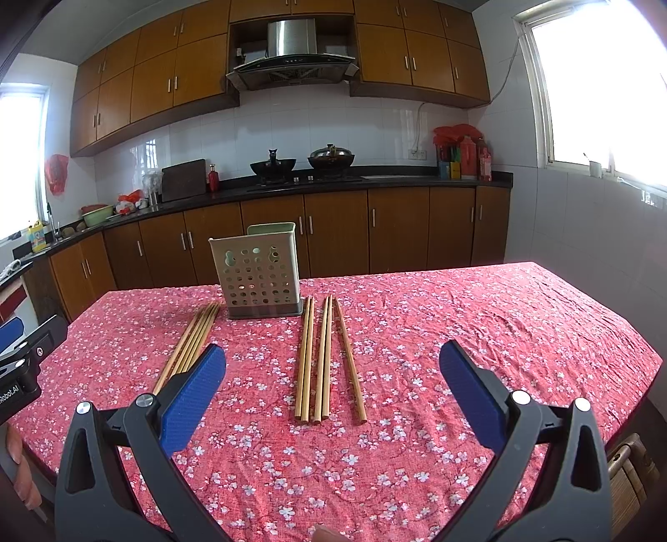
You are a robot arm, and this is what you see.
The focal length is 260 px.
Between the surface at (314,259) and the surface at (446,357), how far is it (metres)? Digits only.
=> 1.50
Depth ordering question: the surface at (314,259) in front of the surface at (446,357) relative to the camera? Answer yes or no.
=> no
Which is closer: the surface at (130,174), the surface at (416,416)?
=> surface at (416,416)
